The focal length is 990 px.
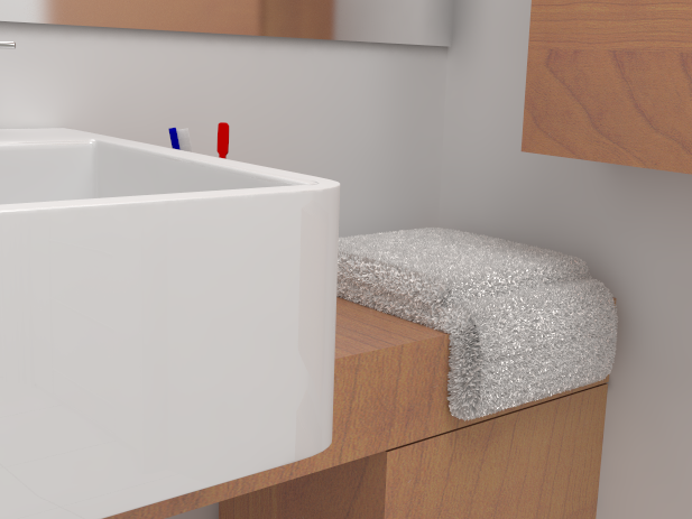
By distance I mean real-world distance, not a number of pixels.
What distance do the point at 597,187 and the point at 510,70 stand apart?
0.77ft

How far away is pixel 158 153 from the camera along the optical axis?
0.98 meters

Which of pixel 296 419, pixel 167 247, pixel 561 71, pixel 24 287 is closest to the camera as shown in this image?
pixel 24 287

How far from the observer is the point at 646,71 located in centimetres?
110

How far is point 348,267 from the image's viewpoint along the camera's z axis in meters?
1.30

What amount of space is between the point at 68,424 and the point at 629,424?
0.92 meters

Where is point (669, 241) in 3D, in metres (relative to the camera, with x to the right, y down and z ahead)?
(0.43, -0.02, 1.29)

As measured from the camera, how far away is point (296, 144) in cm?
142

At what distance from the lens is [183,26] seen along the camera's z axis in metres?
1.26

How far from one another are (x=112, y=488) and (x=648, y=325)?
2.80 ft

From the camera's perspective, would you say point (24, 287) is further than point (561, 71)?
No

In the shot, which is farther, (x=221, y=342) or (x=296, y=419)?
(x=296, y=419)

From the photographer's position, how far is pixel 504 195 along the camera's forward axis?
59.3 inches

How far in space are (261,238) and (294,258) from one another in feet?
0.12

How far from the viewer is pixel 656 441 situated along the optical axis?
4.38 feet

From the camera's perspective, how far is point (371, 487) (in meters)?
1.16

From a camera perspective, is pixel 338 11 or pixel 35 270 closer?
pixel 35 270

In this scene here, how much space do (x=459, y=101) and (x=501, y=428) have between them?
0.56m

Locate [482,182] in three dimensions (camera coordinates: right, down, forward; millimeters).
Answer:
(213, -121, 1539)

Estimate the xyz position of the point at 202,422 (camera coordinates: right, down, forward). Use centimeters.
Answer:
(-10, 12, 73)

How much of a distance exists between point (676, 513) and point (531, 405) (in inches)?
10.3

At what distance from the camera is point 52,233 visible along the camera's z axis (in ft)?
2.08

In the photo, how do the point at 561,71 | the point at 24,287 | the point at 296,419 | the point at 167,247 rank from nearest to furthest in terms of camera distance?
the point at 24,287 → the point at 167,247 → the point at 296,419 → the point at 561,71
